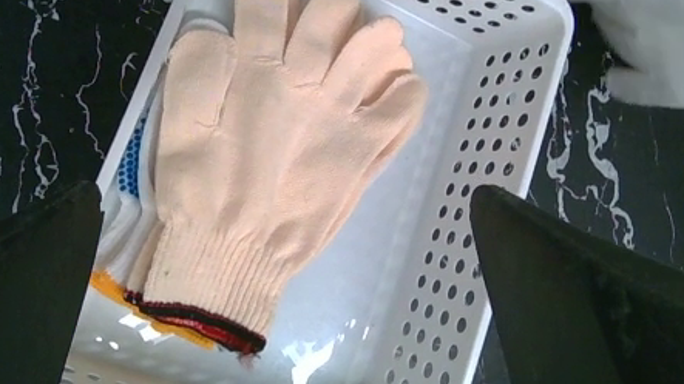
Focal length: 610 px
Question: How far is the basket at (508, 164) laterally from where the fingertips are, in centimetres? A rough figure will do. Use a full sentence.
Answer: To line the gripper up with the basket at (508, 164), it needs to move 12 cm right.

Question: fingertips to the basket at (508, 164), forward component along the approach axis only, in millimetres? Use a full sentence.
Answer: Only counting the approach direction, the basket at (508, 164) is forward of the fingertip plane by 121 mm.

